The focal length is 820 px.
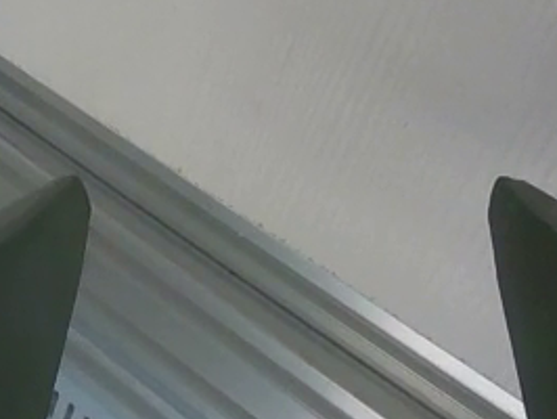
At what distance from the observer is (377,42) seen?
11.84 inches

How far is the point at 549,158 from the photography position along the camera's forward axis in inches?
11.08

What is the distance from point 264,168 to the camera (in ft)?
1.111

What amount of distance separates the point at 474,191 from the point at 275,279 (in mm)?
97

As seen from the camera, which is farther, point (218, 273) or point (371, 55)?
point (218, 273)

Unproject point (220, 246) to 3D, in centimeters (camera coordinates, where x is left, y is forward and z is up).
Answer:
(2.5, 36.1, -1.5)

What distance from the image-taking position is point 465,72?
28.8 centimetres

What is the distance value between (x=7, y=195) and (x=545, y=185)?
26.4cm

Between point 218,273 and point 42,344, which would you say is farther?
point 218,273

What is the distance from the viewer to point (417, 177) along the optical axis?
12.08 inches

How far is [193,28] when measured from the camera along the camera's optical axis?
338mm

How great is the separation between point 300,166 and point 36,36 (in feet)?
0.488

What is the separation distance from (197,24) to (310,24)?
0.053 m

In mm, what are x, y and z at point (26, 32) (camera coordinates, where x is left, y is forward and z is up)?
(121, 384, 85)

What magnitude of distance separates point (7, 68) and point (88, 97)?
2.12 inches

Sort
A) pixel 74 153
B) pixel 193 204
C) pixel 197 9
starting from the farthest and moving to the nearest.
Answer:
pixel 74 153, pixel 193 204, pixel 197 9

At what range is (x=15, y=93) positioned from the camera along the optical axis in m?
0.399

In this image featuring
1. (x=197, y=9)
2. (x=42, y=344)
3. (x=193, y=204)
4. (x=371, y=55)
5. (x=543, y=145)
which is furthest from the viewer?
(x=193, y=204)

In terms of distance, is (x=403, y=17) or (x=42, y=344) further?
(x=403, y=17)

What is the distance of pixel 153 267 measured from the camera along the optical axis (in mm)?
380

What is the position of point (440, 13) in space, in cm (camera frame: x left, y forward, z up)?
(-5.8, 28.6, 7.0)

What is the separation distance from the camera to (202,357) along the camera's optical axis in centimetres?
37.8

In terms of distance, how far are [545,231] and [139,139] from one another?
26.9cm
